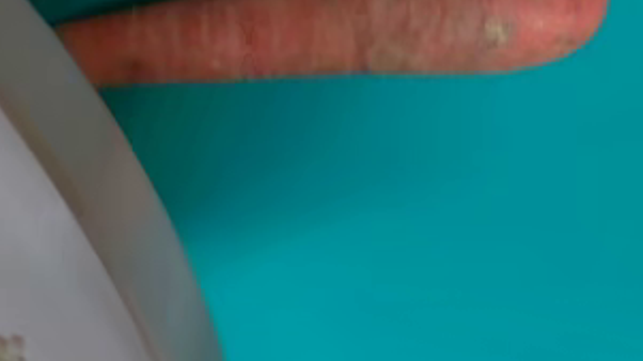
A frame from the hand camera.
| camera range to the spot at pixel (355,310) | 214 mm |
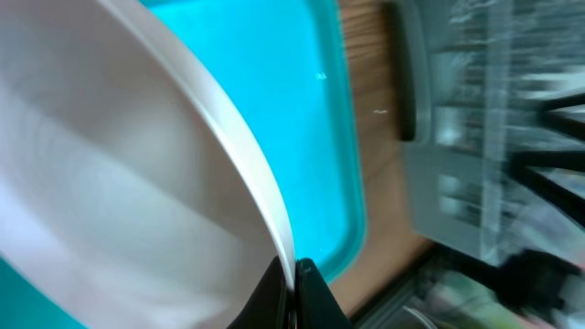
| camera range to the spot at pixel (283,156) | 260 mm |
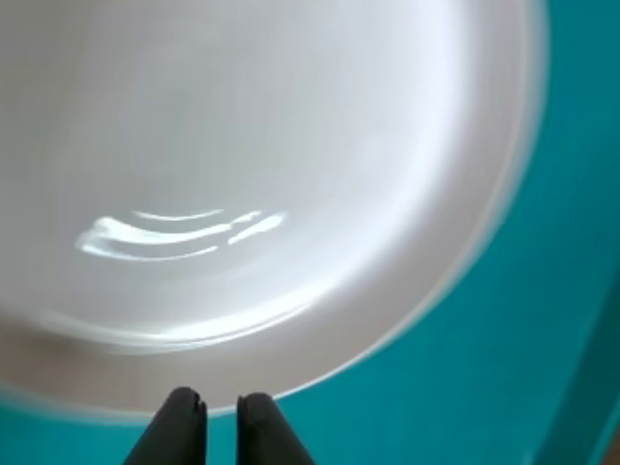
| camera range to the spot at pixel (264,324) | 208 mm |
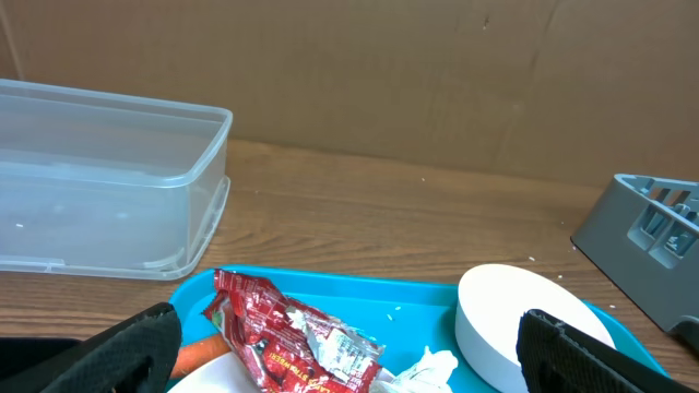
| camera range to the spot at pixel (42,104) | 382 mm |
